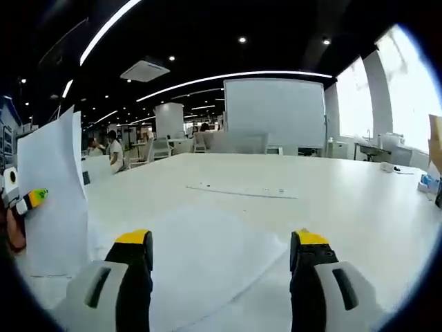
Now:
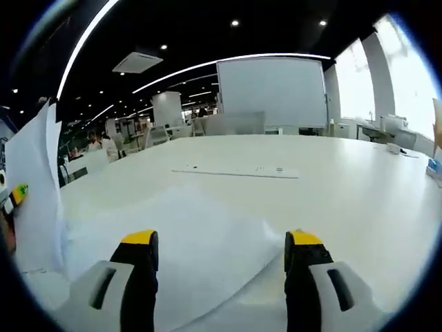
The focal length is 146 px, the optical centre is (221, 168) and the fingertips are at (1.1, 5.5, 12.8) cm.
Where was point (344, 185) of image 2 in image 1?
[342, 203]
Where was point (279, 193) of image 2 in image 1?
[282, 211]
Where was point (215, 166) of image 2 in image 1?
[224, 185]
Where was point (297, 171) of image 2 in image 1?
[298, 191]
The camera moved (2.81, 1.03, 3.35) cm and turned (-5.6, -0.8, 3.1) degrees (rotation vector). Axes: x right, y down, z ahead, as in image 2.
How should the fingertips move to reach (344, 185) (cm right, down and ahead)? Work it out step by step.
Same point in image 1: (342, 203)
Lens distortion: too large to triangulate
Depth by eye ≈ 19.7 cm
Right of the camera ≈ 22.8 cm
Down from the camera ≈ 3.2 cm
Offset = (right, down, depth) − fingertips = (22.8, 3.2, 19.7) − (1.1, 5.5, 12.8) = (21.7, -2.3, 6.9) cm
Would closing now pinch that exact spot? no
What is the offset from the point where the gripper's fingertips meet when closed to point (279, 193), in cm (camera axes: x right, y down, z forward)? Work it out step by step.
Same point in image 1: (282, 211)
Lens distortion: small
Without the rotation = (282, 211) rotated by (5.6, 0.8, -3.1) degrees = (285, 193)
Parallax in x = 285 − 279 = 6 px, too small to triangulate
Depth by eye ≈ 21.6 cm
Right of the camera ≈ 9.2 cm
Down from the camera ≈ 3.9 cm
Offset = (right, down, depth) − fingertips = (9.2, 3.9, 21.6) − (1.1, 5.5, 12.8) = (8.1, -1.6, 8.8) cm
Would closing now pinch that exact spot? no
